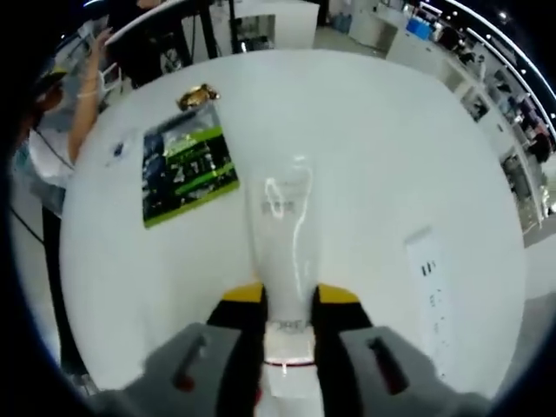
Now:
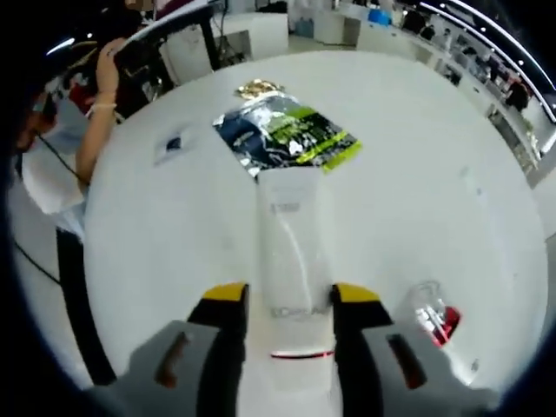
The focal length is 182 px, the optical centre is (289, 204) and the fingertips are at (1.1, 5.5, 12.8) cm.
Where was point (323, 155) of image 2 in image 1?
[197, 190]
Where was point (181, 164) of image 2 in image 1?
[116, 171]
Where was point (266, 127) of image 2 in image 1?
[169, 149]
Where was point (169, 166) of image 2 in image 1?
[111, 170]
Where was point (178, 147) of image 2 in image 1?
[119, 154]
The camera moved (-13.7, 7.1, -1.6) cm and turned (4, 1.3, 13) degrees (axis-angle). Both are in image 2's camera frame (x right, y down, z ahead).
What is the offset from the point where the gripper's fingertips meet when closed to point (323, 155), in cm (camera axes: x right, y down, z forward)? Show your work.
In image 1: (197, 190)
Lens distortion: too large to triangulate
Depth ~ 18.3 cm
Right of the camera ~ 3.6 cm
Down from the camera ~ -5.1 cm
From the fingertips = (right, down, depth) - fingertips = (3.6, -5.1, 18.3) - (1.1, 5.5, 12.8) = (2.5, -10.6, 5.5) cm
If I closed now, would that point be between the fingertips? no
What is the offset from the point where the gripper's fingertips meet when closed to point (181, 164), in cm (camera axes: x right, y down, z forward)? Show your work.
In image 1: (116, 171)
Lens distortion: too large to triangulate
Depth ~ 18.5 cm
Right of the camera ~ -12.8 cm
Down from the camera ~ -4.7 cm
From the fingertips = (right, down, depth) - fingertips = (-12.8, -4.7, 18.5) - (1.1, 5.5, 12.8) = (-13.9, -10.2, 5.7) cm
If I closed now, would that point be between the fingertips? no
